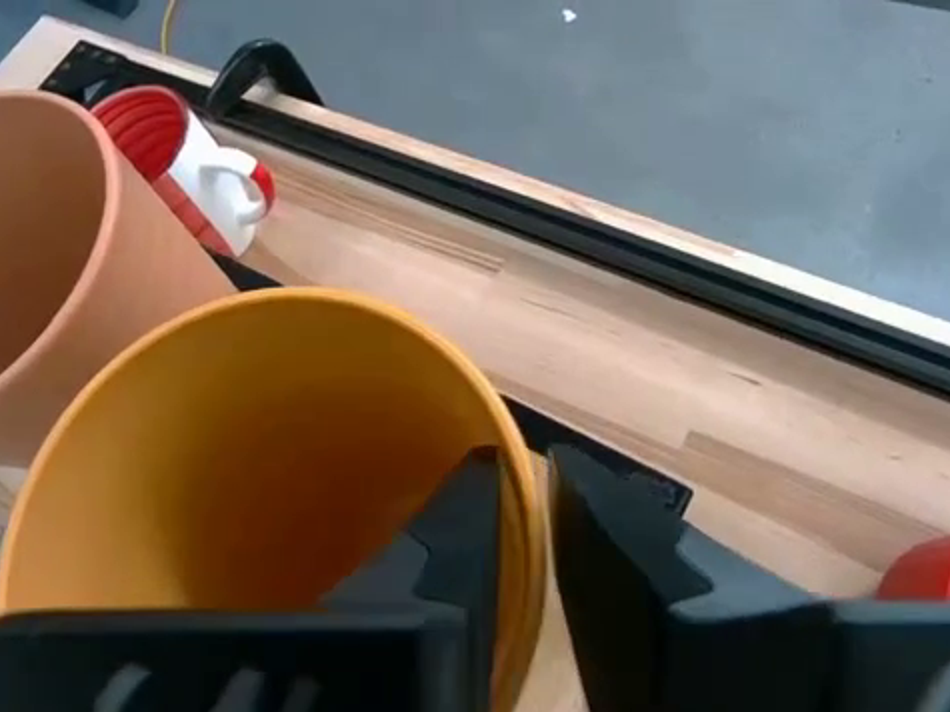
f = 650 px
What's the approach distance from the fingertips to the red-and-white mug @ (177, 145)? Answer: 0.334 m
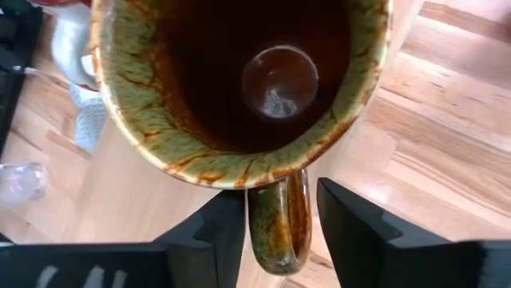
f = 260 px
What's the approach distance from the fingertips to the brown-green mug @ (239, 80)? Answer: 0.049 m
